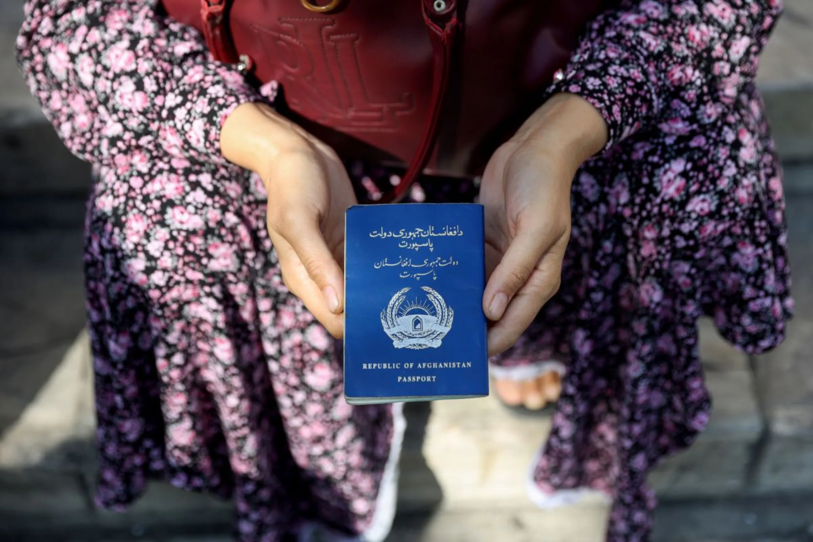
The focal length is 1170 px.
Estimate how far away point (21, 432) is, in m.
1.085
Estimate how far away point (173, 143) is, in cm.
82.2
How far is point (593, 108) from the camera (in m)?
0.789
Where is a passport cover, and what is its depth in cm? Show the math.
Location: (414, 302)
Endpoints: (412, 400), (415, 203)
Span in pixels = √((415 - 412)² + (400 - 203)²) = 197 px
Physical span ≈ 12.3 cm
Distance from the camera = focal length × physical span / span in pixels = 1170 × 12.3 / 197 = 73.1 cm
